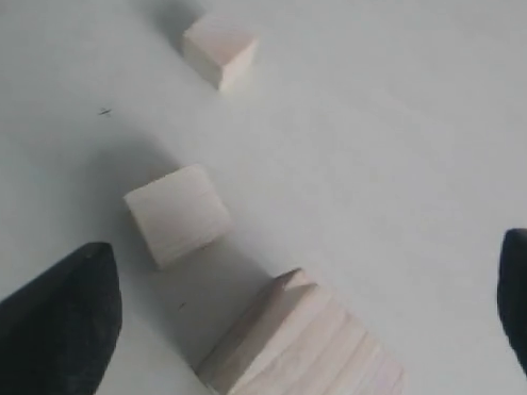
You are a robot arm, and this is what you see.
Give the lateral move that would center the gripper on the small cube near 179,212. 73 mm to the left, more or less.
How much reach is still needed along the approach axis to get level with the small cube near 179,212? 183 mm.
